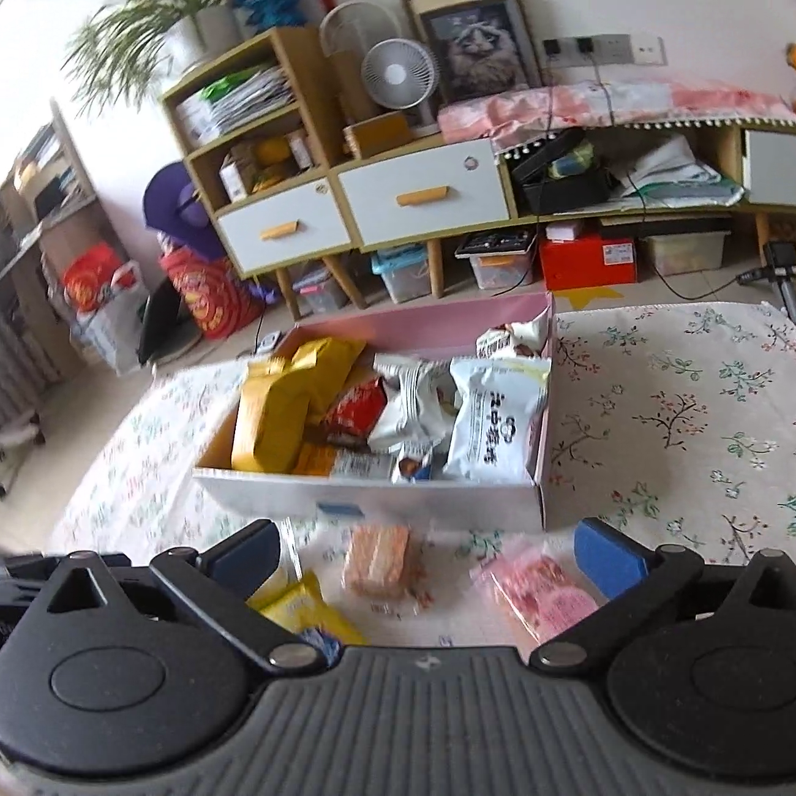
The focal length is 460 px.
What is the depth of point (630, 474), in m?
0.258
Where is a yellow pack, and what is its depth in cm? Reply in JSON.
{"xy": [302, 607], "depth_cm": 22.1}
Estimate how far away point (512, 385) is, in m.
0.260
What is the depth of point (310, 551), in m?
0.282
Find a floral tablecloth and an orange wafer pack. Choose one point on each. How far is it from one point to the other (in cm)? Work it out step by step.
Floral tablecloth: at (706, 429), depth ≈ 26.2 cm
Orange wafer pack: at (379, 561), depth ≈ 23.9 cm
Offset across the image ≈ 22.3 cm
Depth offset = 26.2 − 23.9 = 2.3 cm
Straight-line distance = √(offset across the image² + depth offset²) = √(22.3² + 2.3²) = 22.4 cm
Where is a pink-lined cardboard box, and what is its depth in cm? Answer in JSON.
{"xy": [370, 499], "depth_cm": 25.9}
